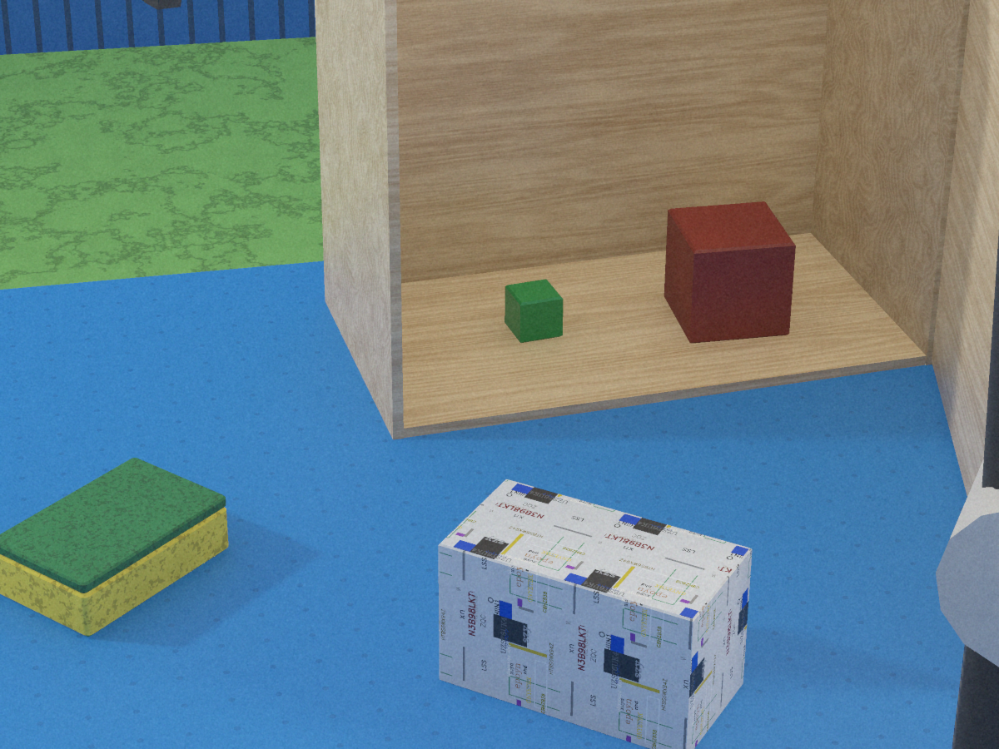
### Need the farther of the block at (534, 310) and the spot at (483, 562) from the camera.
the block at (534, 310)

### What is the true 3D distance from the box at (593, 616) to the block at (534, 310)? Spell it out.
three hundred sixty-five millimetres

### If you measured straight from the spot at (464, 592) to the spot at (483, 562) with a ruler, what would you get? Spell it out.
twenty-two millimetres

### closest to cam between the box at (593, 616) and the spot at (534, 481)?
the box at (593, 616)

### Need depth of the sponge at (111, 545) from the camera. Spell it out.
one thousand one hundred thirty-five millimetres

